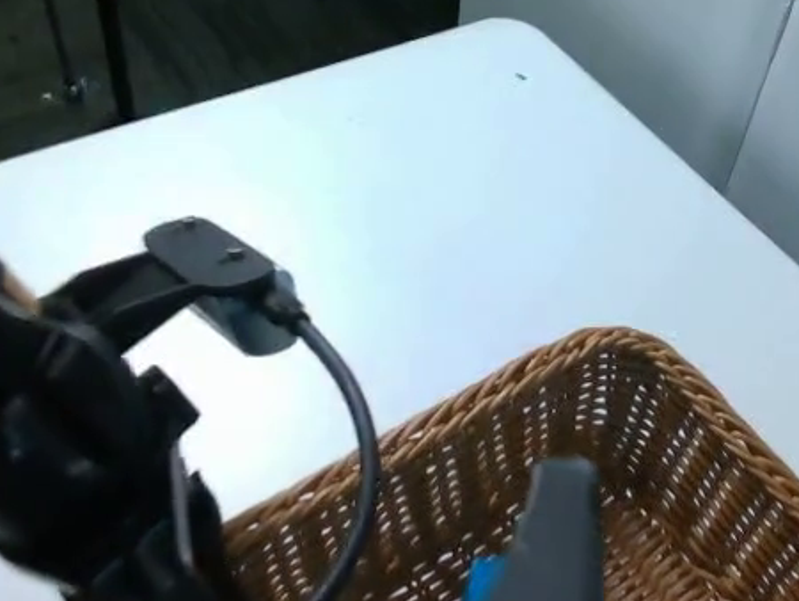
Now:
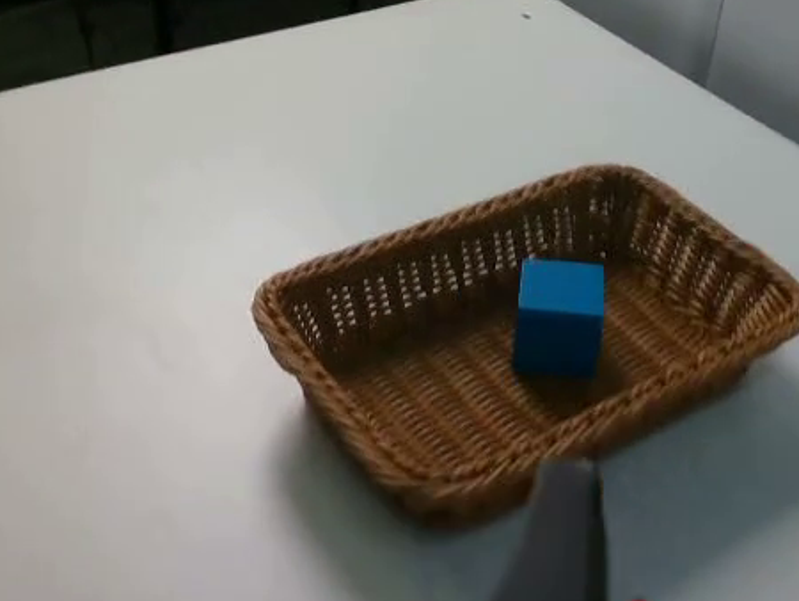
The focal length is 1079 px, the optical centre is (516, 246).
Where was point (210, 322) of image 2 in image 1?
hidden
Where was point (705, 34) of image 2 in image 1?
[736, 120]
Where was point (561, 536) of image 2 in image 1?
on the gripper
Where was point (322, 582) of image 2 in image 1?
out of view
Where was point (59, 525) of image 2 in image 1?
out of view
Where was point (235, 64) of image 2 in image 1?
[155, 148]
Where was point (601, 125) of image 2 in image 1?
[600, 259]
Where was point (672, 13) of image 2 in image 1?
[697, 83]
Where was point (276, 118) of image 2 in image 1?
hidden
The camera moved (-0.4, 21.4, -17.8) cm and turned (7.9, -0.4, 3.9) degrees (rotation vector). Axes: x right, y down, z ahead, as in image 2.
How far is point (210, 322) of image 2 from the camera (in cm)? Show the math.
Match in image 1: hidden, so can't triangulate
Depth by eye: about 68.5 cm
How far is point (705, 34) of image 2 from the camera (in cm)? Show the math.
Match in image 1: (736, 120)
Lens distortion: small
With the camera's turn undone = (736, 120) rotated by (-7.9, 0.4, -3.9) degrees = (738, 254)
Shift in y = 254 - 34 = 220 px
Pixels from centre = 254 - 246 = 8 px
Depth = (focal length * move down - pixels from centre * move ahead) / shift = (1079 * 21.4 - 8 * (-17.8)) / 220 = (23090.6 - (-142.4)) / 220 = 23233 / 220 = 105.6 cm
